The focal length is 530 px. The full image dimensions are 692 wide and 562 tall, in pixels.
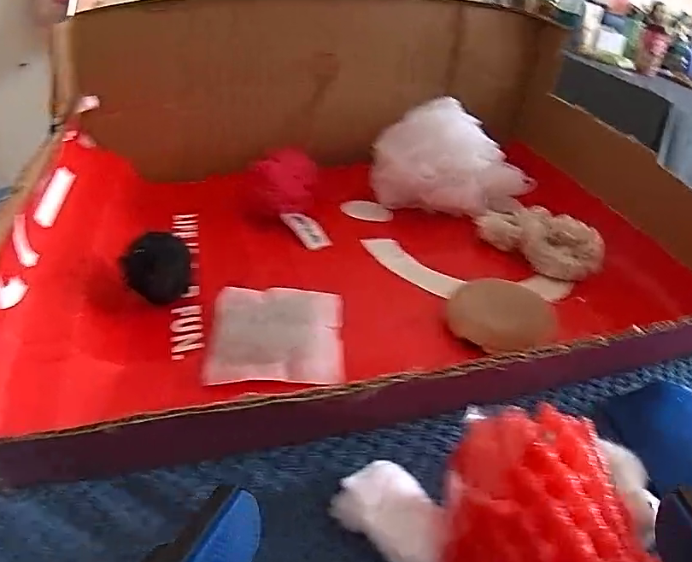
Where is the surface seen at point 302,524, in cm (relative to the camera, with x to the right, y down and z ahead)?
(-1.7, 8.0, 16.2)

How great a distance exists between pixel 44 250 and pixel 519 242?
0.267 metres

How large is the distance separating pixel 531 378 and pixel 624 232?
0.562 feet

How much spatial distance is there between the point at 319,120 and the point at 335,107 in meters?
0.015

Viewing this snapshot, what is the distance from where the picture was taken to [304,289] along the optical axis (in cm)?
25.8

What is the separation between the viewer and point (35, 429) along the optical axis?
0.165m

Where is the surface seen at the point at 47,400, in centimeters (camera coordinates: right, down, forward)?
(-11.9, 4.1, 17.9)

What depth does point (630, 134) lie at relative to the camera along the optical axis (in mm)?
952

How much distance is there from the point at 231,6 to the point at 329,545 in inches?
12.76

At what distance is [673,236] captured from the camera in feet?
0.889

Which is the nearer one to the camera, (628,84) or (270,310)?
(270,310)

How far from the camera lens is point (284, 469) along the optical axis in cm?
18.1

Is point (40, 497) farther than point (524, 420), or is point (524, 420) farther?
point (40, 497)

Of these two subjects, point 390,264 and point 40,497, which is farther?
point 390,264

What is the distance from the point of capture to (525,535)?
111 millimetres

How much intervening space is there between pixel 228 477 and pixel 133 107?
0.274m

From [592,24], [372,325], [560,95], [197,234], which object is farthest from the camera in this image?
[592,24]

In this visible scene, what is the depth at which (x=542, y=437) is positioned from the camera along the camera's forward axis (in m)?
0.132

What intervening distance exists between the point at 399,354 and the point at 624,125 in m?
0.990

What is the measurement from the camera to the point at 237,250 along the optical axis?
0.975 feet

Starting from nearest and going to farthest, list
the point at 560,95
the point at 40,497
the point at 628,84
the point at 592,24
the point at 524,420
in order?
the point at 524,420
the point at 40,497
the point at 628,84
the point at 560,95
the point at 592,24

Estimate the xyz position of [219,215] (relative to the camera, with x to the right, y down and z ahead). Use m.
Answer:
(-0.083, -0.043, 0.334)

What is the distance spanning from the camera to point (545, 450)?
0.127 meters
